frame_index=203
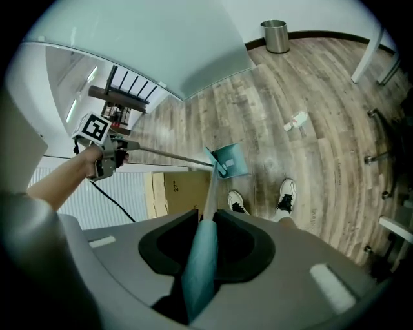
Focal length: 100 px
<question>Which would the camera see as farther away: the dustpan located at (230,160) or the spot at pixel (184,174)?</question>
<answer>Out of the dustpan located at (230,160) and the spot at pixel (184,174), the one further from the camera is the dustpan located at (230,160).</answer>
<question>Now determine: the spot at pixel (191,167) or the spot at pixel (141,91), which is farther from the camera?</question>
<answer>Out of the spot at pixel (191,167) and the spot at pixel (141,91), the one further from the camera is the spot at pixel (141,91).</answer>
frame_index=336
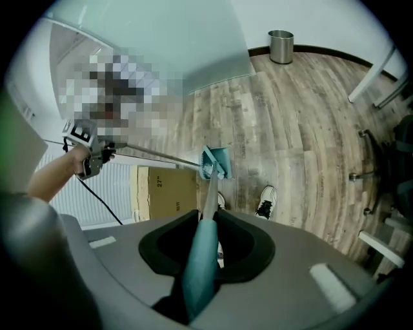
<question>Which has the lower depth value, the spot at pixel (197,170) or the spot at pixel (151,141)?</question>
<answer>Between the spot at pixel (151,141) and the spot at pixel (197,170), the nearer to the camera turns out to be the spot at pixel (197,170).</answer>
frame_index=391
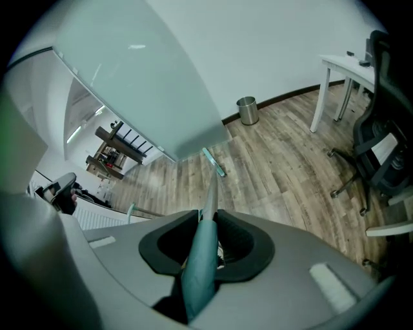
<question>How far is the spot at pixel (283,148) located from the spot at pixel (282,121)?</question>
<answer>The spot at pixel (282,121) lies at a distance from the spot at pixel (283,148) of about 40.4 centimeters.</answer>
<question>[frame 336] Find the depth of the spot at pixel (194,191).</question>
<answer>Looking through the camera, the spot at pixel (194,191) is about 78.6 centimeters away.</answer>
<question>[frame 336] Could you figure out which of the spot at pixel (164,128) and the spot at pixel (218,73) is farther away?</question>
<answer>Between the spot at pixel (218,73) and the spot at pixel (164,128), the one that lies farther from the camera is the spot at pixel (164,128).</answer>
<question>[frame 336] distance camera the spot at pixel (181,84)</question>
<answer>Relative to the camera, the spot at pixel (181,84) sits at a depth of 86.5 centimeters.</answer>
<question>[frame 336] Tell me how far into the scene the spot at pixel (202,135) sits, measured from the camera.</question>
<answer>Relative to the camera, the spot at pixel (202,135) sits at a depth of 85.1 centimeters.</answer>
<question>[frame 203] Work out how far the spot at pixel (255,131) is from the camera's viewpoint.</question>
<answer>Measured from the camera, the spot at pixel (255,131) is 64.3 centimeters away.</answer>
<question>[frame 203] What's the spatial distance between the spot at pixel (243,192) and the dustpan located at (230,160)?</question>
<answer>A straight line from the spot at pixel (243,192) to the dustpan located at (230,160) would be 25.3 centimeters long.</answer>
